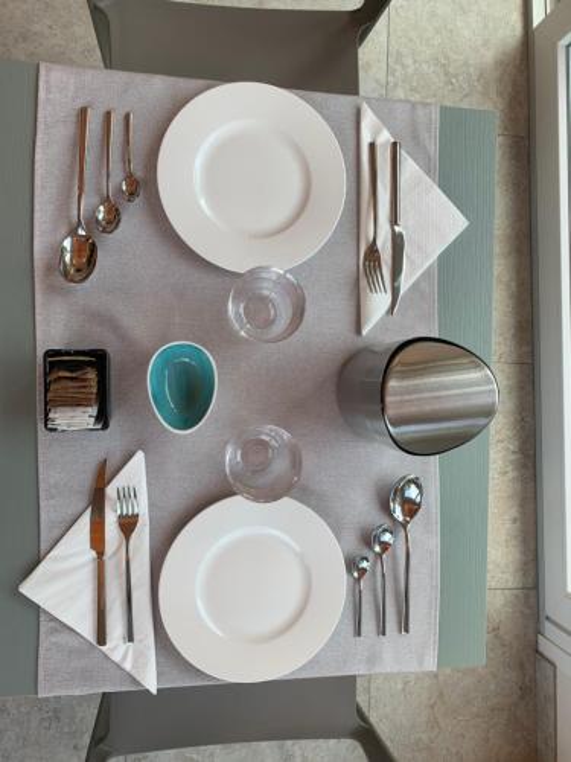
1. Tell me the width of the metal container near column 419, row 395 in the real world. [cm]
13.6 centimeters
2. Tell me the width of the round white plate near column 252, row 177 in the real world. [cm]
24.4 centimeters
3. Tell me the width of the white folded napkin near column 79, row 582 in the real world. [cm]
16.1 centimeters
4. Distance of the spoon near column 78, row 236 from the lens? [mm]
1266 millimeters
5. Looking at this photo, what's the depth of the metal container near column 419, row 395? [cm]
119.0 centimeters
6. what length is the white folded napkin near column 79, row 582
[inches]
10.4 inches
